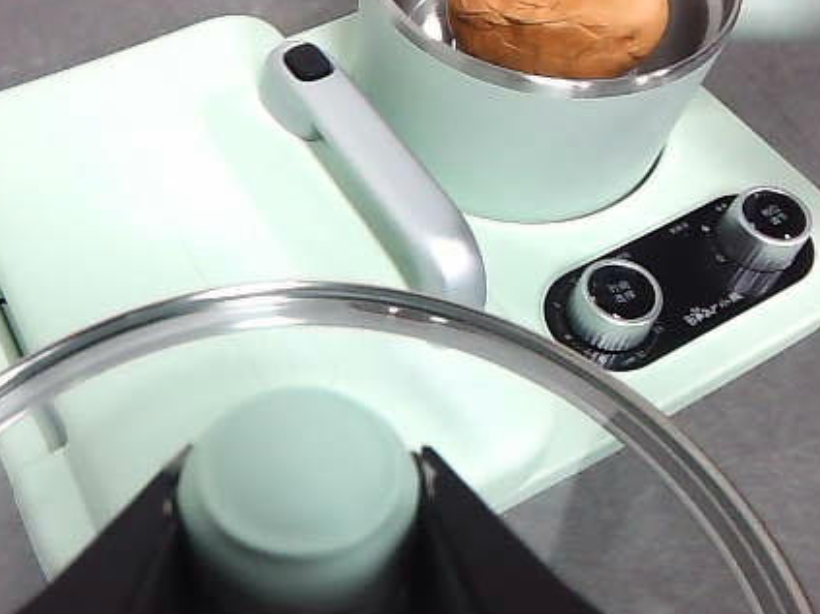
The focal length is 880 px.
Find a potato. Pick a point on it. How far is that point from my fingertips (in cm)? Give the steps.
Where the fingertips would meet: at (308, 483), depth ≈ 12.3 cm
Potato: at (559, 6), depth ≈ 36.8 cm
Ahead = object depth - fingertip depth = 36.8 - 12.3 = 24.5 cm
Right of the fingertips ≈ 10.6 cm
Down from the fingertips ≈ -14.0 cm
Total distance = √(ahead² + right² + down²) = √(24.5² + 10.6² + (-14.0)²) = 30.1 cm
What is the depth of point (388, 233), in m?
0.334
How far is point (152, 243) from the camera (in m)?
0.350
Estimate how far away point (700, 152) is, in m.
0.424
